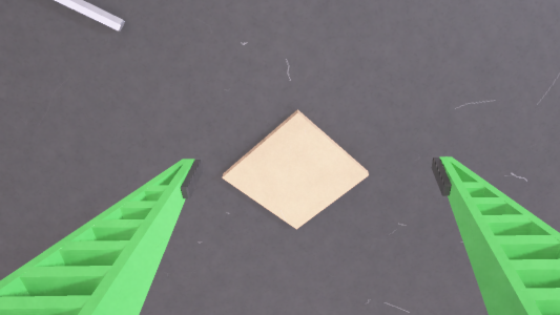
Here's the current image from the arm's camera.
**Question:** If we only count the gripper's forward direction, how far is the tile from the fingertips in centimeters?
**Answer:** 5.5 cm.

**Question:** If we only count the gripper's forward direction, how far is point <166, 138> from the fingertips in centimeters?
**Answer:** 5.3 cm.

**Question:** If we only count the gripper's forward direction, how far is point <410, 224> from the fingertips in centimeters?
**Answer:** 6.5 cm.

